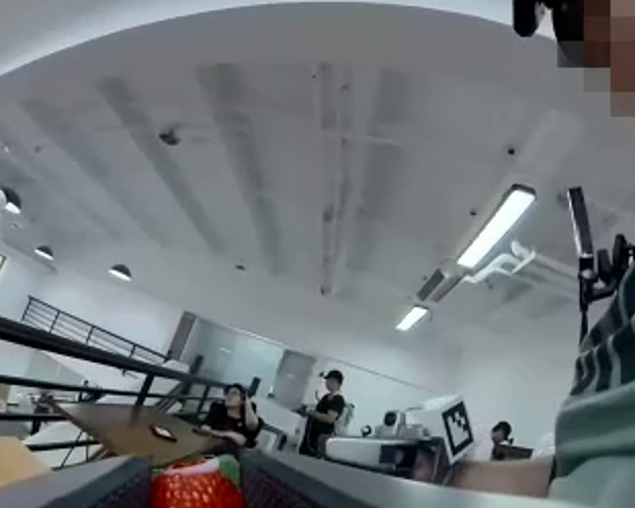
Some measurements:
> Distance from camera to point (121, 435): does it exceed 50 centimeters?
Yes
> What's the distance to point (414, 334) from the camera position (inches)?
Estimated at 254.1 inches.
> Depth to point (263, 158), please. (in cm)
That's 374.5 centimeters.
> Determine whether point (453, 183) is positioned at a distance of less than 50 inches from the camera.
No
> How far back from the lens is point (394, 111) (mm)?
Approximately 2714 millimeters.
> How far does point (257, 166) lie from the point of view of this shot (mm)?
3920 millimeters.
